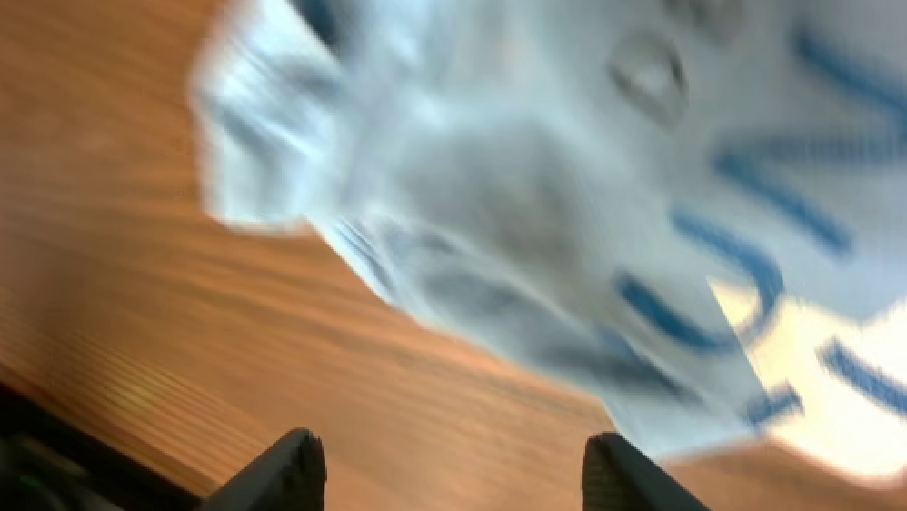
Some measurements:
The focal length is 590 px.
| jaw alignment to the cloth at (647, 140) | 5.9 centimetres right / 2.6 centimetres up. |
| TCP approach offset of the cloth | 10.4 centimetres. |
